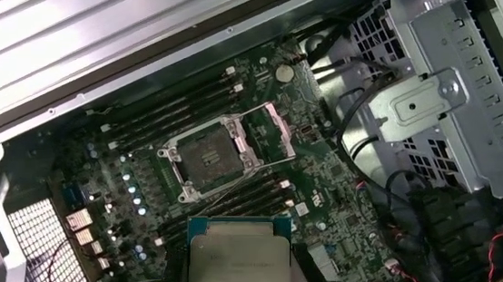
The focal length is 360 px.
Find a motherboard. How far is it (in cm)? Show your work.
Pixel: (229, 141)
Endpoints: (81, 254), (340, 160)
Size in the image = sqrt((340 - 81)^2 + (254 - 160)^2) = 276 px
Actual size: about 29.6 cm
Distance from the camera = focal length * actual size / size in the image = 360 * 29.6 / 276 = 38.6 cm
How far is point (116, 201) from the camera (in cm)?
39.7
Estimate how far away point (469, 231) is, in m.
0.326
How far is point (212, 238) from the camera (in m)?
0.152
